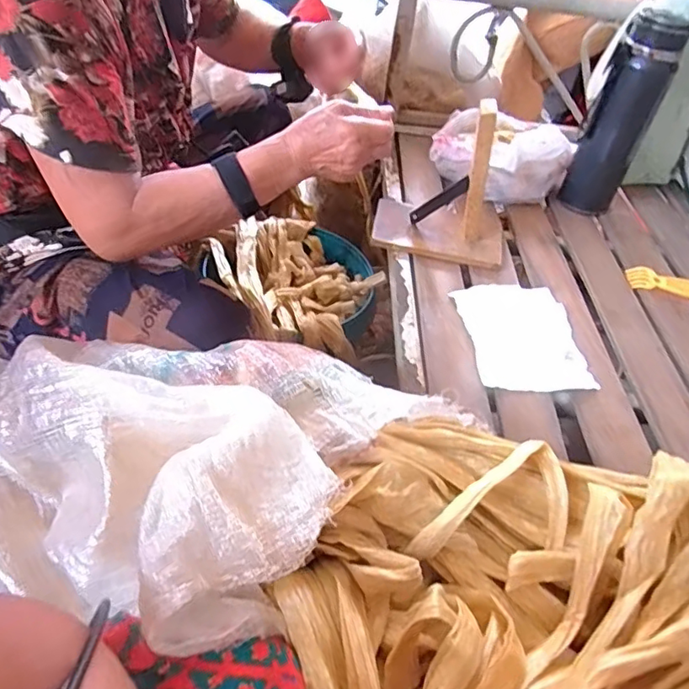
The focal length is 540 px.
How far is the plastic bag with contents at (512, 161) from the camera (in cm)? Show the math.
Edges: (431, 144), (566, 174)
Actual size parallel to the image plane ≈ 21.2 cm
Apparent size = sqrt((566 - 431)^2 + (174 - 144)^2) = 138 px
Distance from the camera = focal length * actual size / apparent size = 540 * 21.2 / 138 = 83.0 cm
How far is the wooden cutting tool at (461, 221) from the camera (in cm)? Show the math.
Edges: (487, 99), (487, 269)
Actual size parallel to the image plane ≈ 21.3 cm
Apparent size = 269 - 99 = 170 px
Distance from the camera = focal length * actual size / apparent size = 540 * 21.3 / 170 = 67.7 cm
